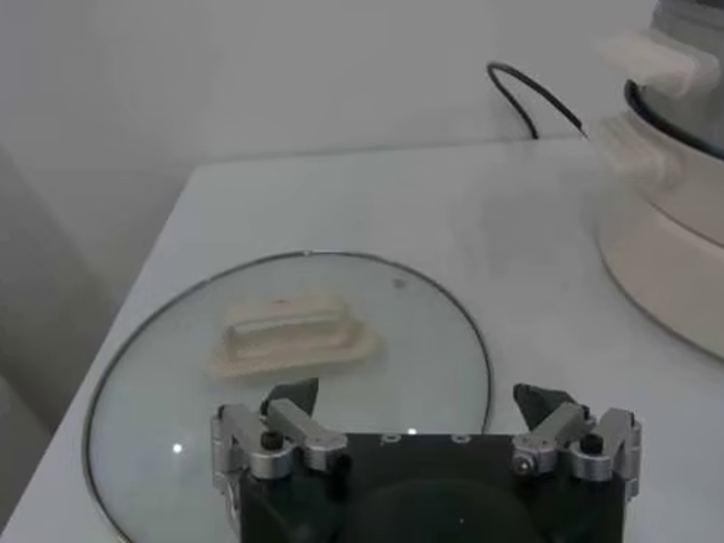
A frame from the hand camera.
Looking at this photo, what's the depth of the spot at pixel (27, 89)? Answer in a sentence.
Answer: The distance between the lens and the spot at pixel (27, 89) is 23.2 in.
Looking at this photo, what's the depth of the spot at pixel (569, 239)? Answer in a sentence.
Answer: The distance between the lens and the spot at pixel (569, 239) is 18.5 in.
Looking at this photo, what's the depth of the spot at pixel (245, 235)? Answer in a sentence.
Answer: The distance between the lens and the spot at pixel (245, 235) is 20.3 in.
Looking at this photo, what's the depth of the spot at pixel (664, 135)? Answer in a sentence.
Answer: The distance between the lens and the spot at pixel (664, 135) is 12.3 in.
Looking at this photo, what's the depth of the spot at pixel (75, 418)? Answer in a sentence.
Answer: The distance between the lens and the spot at pixel (75, 418) is 13.6 in.
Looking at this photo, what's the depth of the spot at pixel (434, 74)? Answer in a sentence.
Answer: The distance between the lens and the spot at pixel (434, 74) is 23.5 in.
